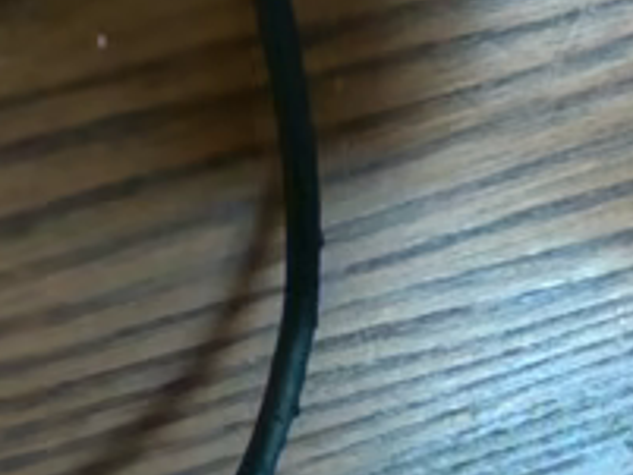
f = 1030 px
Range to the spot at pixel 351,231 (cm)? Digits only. 11.3
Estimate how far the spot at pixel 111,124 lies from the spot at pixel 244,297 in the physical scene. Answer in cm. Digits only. 2.4
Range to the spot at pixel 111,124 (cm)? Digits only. 10.8
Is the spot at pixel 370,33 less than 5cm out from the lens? No.
